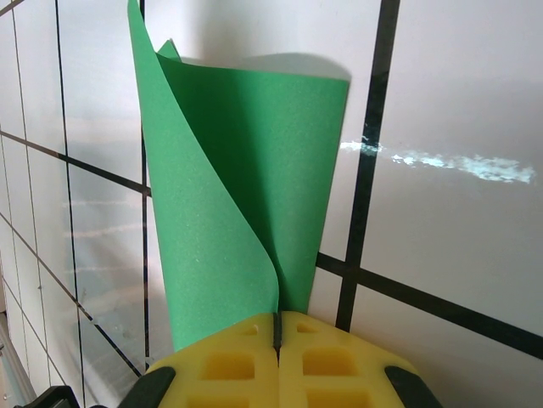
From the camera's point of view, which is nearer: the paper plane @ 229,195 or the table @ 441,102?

Going with the table.

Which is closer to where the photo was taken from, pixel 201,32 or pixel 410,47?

Closer: pixel 410,47

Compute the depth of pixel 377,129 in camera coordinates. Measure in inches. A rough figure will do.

Maybe 3 inches.

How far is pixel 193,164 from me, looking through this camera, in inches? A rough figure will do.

Pixel 193,164 sits about 4 inches away.

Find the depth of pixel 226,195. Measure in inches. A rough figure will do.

Its depth is about 4 inches.

